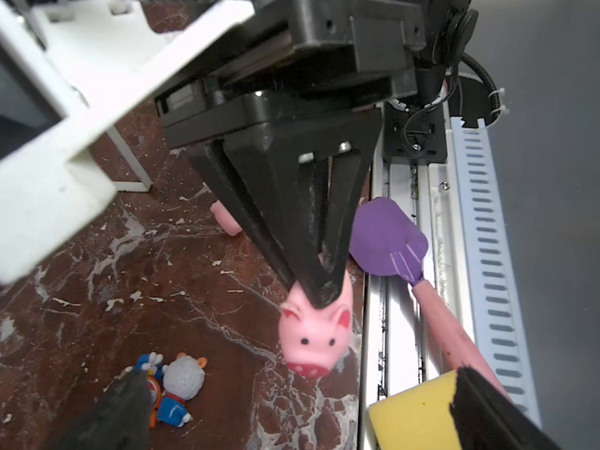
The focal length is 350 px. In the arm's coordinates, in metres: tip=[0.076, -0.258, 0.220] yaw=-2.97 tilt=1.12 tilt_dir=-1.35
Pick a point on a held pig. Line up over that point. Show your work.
Held pig: pixel (315, 337)
Going straight down, the gripper lands at: (330, 443)
Offset right in the picture ≈ 0.002 m
Offset up in the picture ≈ 0.023 m
Picture right, in the arm's axes = (cos(yaw), sin(yaw)) = (cos(-2.97), sin(-2.97)) = (-0.985, -0.171)
Picture up, in the arm's axes = (-sin(yaw), cos(yaw)) = (0.171, -0.985)
Move = offset right × picture right + offset up × picture up = 0.002 × (-0.985, -0.171) + 0.023 × (0.171, -0.985) = (0.002, -0.023) m
Goal = tip + move = (0.076, -0.258) + (0.002, -0.023) = (0.078, -0.281) m
Distance to move = √(0.002² + (-0.023)²) = 0.023 m
Lined up before moving (within 0.02 m)? 0.023 ≥ 0.02, so no
